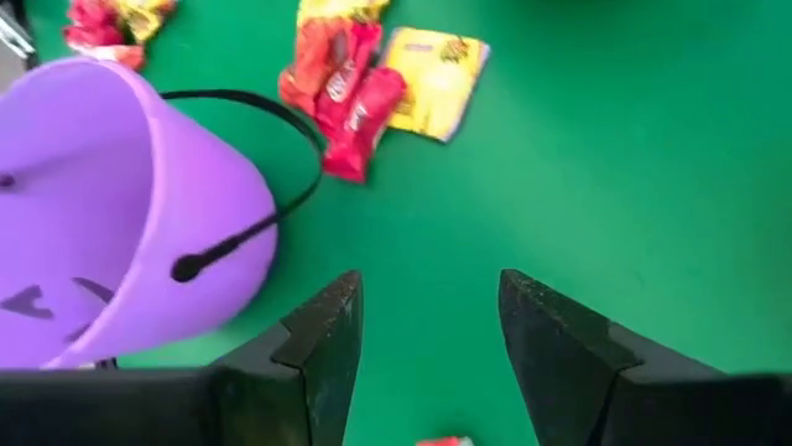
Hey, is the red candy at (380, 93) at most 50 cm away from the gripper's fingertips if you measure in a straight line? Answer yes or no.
Yes.
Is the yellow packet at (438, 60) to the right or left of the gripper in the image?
Right.
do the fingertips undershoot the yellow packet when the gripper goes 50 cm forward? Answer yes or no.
No.
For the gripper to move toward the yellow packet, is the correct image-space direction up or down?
Up.
